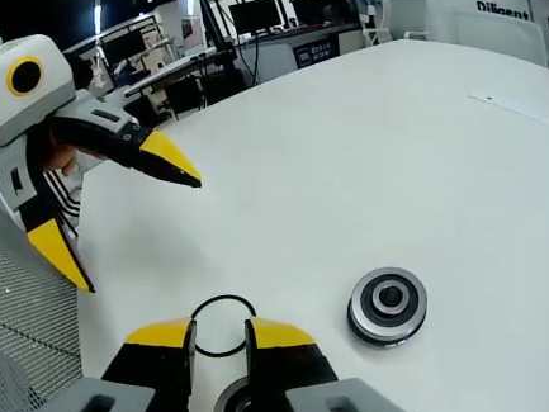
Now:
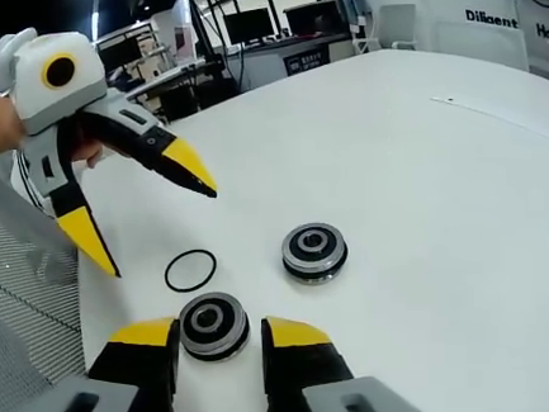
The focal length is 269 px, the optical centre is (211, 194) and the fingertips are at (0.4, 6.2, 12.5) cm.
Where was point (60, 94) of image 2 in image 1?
[28, 100]
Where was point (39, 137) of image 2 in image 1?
[9, 148]
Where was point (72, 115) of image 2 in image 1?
[42, 122]
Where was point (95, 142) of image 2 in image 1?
[69, 148]
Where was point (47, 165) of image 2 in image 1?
[16, 177]
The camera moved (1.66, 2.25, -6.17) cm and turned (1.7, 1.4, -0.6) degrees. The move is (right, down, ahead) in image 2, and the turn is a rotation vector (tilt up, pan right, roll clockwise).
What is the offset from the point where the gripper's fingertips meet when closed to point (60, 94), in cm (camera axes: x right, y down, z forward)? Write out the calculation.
In image 1: (28, 100)
Lens distortion: too large to triangulate
Estimated depth ~ 16.6 cm
Right of the camera ~ -11.1 cm
Down from the camera ~ -7.3 cm
From the fingertips = (right, down, depth) - fingertips = (-11.1, -7.3, 16.6) - (0.4, 6.2, 12.5) = (-11.5, -13.5, 4.1) cm
Between the fingers? no
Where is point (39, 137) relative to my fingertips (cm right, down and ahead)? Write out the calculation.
In image 1: (9, 148)
Lens distortion: too large to triangulate
Estimated depth ~ 17.3 cm
Right of the camera ~ -13.1 cm
Down from the camera ~ -4.3 cm
From the fingertips = (right, down, depth) - fingertips = (-13.1, -4.3, 17.3) - (0.4, 6.2, 12.5) = (-13.5, -10.5, 4.8) cm
Between the fingers? no
